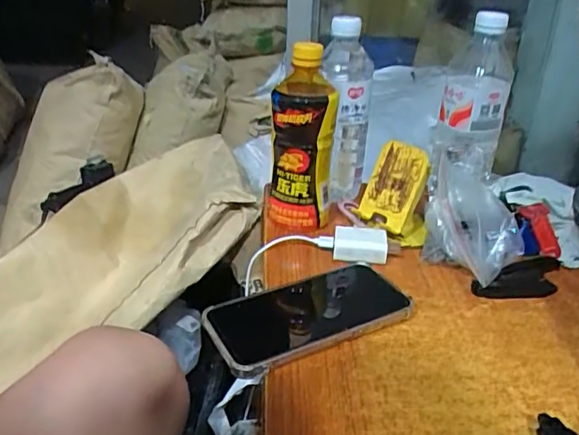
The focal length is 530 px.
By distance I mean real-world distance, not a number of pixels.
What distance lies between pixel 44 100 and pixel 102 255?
2.685 feet

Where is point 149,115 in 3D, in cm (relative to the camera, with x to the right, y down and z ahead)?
(-38.2, -27.8, 144.0)

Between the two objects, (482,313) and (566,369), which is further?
(482,313)

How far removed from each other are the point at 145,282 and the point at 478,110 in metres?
0.45

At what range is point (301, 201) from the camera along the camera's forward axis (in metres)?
0.56

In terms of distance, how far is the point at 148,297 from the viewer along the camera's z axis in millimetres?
684

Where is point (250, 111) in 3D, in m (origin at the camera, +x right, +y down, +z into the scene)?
(-0.103, -0.278, 1.390)

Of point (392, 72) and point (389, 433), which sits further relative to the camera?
point (392, 72)

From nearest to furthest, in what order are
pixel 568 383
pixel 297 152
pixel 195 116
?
pixel 568 383
pixel 297 152
pixel 195 116

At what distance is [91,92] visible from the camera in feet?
4.40

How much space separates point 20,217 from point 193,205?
749 millimetres

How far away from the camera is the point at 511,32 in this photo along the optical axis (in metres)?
1.39

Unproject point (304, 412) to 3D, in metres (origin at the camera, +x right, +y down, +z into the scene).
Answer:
(0.010, 0.132, 0.360)

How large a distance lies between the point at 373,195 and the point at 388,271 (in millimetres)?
98

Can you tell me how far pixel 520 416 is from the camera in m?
0.36

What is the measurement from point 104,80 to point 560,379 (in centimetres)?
120.5

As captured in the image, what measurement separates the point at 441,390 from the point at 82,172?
1.19m

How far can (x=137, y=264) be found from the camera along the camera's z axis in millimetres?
782

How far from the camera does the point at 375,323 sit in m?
0.43

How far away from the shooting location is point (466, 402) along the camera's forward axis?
375 millimetres

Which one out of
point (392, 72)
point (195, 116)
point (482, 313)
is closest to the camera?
point (482, 313)

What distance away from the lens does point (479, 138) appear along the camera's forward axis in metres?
0.59
